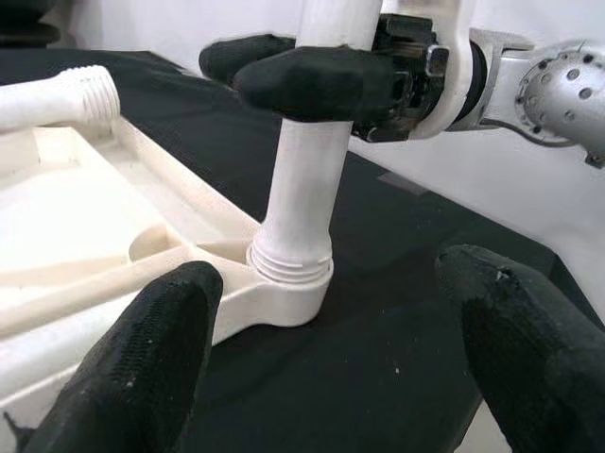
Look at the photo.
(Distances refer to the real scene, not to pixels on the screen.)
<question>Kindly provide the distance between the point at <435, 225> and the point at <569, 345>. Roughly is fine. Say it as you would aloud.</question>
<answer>three hundred sixty-six millimetres</answer>
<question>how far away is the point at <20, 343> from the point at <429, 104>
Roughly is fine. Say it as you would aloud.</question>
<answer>two hundred twenty-two millimetres</answer>
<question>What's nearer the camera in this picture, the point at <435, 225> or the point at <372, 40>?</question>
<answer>the point at <372, 40></answer>
